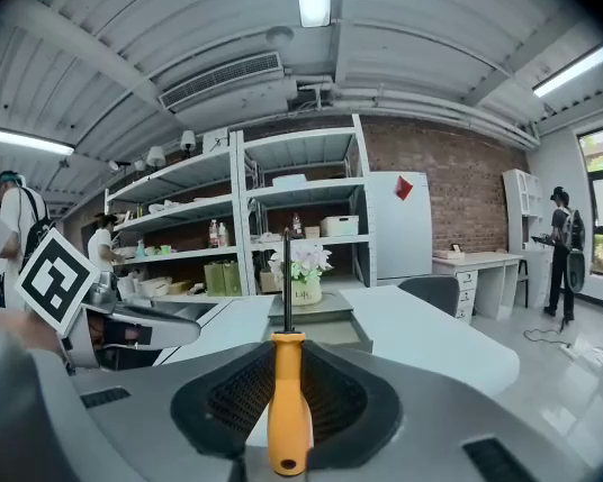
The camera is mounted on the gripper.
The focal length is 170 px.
Pick the nearer of pixel (317, 224) and pixel (210, 264).
=> pixel (210, 264)
What is the distance between the camera and pixel (223, 162)? Round it. Don't use digits.
=> one hundred forty-five centimetres
Looking at this photo, what's the depth of pixel (201, 343)? Round it. Don't use digits.
=> thirty-six centimetres
